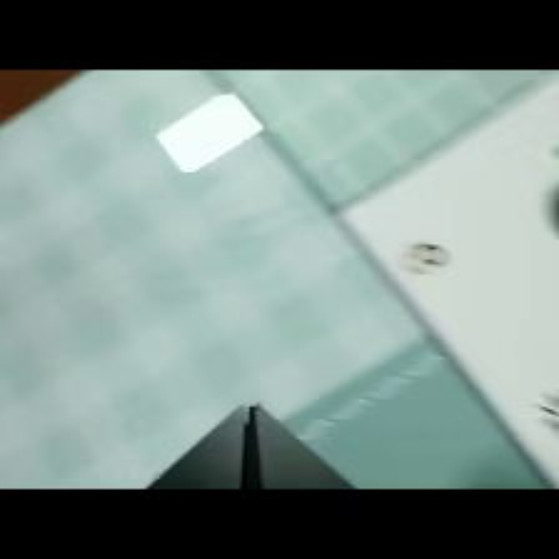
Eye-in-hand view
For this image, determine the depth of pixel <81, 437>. 49.0 centimetres
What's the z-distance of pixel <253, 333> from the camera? 49.3 centimetres
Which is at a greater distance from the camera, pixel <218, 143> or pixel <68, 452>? pixel <218, 143>
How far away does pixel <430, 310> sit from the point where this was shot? 48.1 centimetres
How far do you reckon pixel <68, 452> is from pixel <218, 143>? 32.1 centimetres
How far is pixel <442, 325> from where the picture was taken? 47.5 centimetres
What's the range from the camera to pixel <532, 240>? 48.8 centimetres
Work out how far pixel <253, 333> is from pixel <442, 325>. 15.8 centimetres
